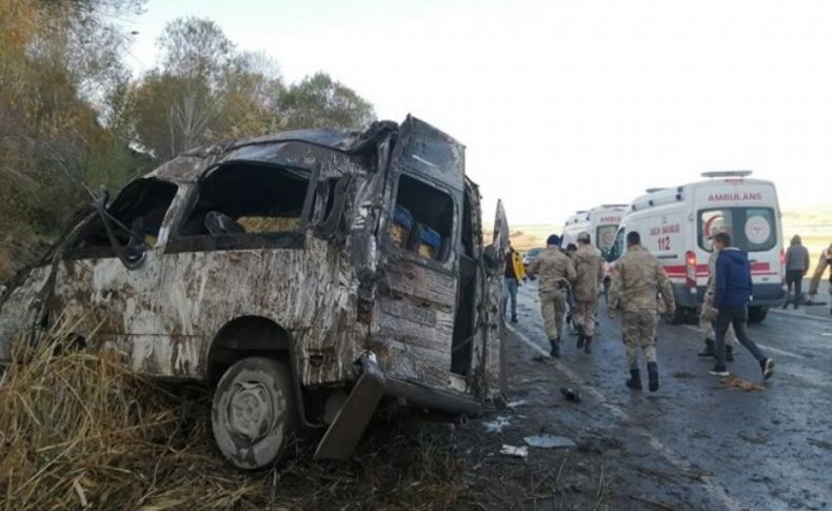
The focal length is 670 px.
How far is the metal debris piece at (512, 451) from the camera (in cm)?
508.6
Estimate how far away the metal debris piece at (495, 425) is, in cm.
589.3
